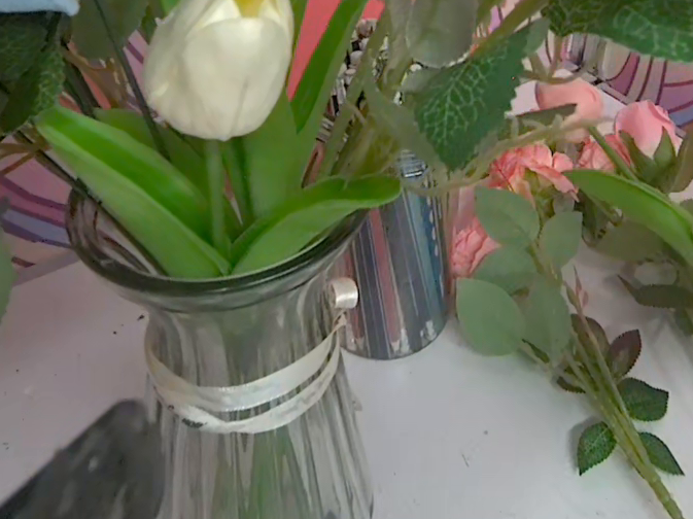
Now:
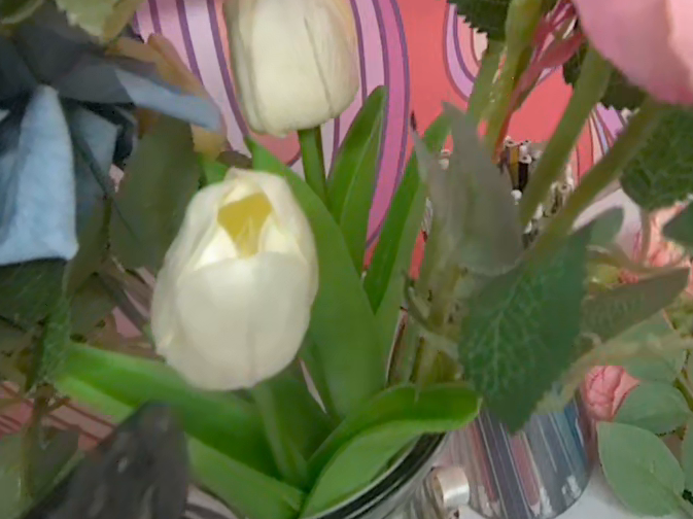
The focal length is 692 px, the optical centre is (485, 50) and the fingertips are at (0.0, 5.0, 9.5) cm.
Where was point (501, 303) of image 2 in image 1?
[452, 79]
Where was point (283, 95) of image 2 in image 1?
out of view
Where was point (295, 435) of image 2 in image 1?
[228, 211]
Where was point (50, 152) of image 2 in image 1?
out of view
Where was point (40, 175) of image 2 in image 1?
out of view
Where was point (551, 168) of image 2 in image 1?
out of view
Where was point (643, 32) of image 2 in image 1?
out of view
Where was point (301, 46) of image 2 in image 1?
out of view
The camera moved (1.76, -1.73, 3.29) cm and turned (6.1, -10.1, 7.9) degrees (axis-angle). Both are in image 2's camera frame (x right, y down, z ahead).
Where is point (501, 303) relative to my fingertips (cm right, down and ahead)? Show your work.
Same point in image 1: (452, 79)
Lens distortion: small, but non-square pixels can throw off triangulation
Depth ~ 11.2 cm
Right of the camera ~ 0.3 cm
Down from the camera ~ 3.8 cm
Offset = (right, down, depth) - fingertips = (0.3, 3.8, 11.2) - (0.0, 5.0, 9.5) = (0.3, -1.2, 1.7) cm
Between the fingers? no
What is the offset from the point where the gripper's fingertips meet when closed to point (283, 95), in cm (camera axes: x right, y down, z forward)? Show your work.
Same point in image 1: out of view, so can't triangulate
Depth ~ 18.9 cm
Right of the camera = (x - centre x) * depth / focal length = (283 - 485) * 18.9 / 692 = -5.5 cm
Down from the camera = (y - centre y) * depth / focal length = (95 - 50) * 18.9 / 692 = 1.2 cm
Offset = (right, down, depth) - fingertips = (-5.5, 1.2, 18.9) - (0.0, 5.0, 9.5) = (-5.5, -3.8, 9.4) cm
Between the fingers? no
